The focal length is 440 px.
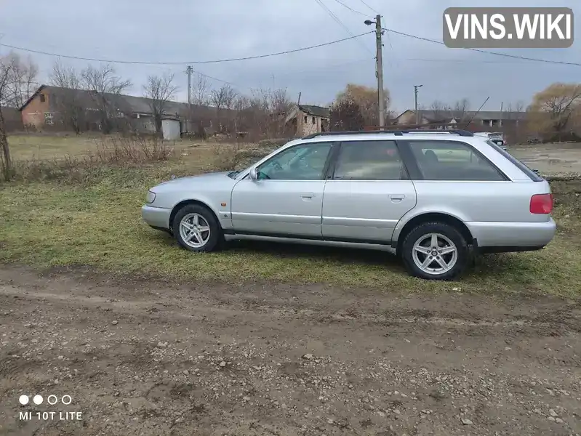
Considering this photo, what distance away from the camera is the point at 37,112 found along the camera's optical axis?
61.7 m

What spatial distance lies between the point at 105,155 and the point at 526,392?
14.9m

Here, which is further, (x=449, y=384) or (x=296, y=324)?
(x=296, y=324)

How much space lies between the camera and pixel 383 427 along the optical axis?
7.83 feet

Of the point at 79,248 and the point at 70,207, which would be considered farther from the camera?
the point at 70,207

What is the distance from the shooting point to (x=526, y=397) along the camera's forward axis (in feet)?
8.73

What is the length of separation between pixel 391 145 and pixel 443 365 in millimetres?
2689

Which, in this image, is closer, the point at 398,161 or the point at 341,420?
the point at 341,420

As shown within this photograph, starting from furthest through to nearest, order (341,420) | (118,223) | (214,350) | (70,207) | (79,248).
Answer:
(70,207)
(118,223)
(79,248)
(214,350)
(341,420)

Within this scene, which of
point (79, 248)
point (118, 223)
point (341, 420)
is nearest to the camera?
point (341, 420)

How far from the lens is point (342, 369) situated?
295cm

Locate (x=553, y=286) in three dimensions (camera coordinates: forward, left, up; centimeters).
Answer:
(460, -278, -73)

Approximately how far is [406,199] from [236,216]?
207cm

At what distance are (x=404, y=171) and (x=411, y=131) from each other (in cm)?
65

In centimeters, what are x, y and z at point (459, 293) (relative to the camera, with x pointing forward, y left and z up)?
(436, -169, -76)

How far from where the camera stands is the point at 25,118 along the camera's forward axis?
6259 cm

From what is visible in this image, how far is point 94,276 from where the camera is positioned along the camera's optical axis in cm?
482

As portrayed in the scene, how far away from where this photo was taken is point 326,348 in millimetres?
3238

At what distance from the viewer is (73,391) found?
268 cm

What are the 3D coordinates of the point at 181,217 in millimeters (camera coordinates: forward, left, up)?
(5730, 1435, 5)

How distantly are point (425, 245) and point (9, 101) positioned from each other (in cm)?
1934

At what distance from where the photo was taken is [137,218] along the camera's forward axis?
25.9 feet

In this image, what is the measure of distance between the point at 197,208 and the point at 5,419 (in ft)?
11.4
